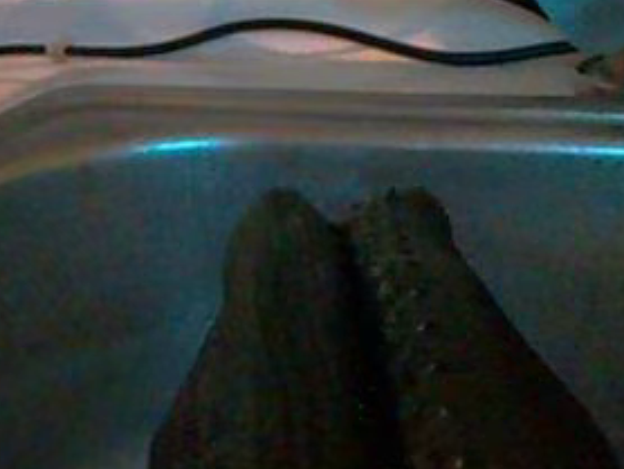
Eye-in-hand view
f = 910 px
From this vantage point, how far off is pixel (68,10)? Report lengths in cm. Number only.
48.0
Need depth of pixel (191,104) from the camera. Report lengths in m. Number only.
0.387
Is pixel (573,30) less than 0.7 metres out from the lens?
Yes.
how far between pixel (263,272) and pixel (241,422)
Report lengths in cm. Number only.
1.8
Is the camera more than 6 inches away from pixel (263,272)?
No.
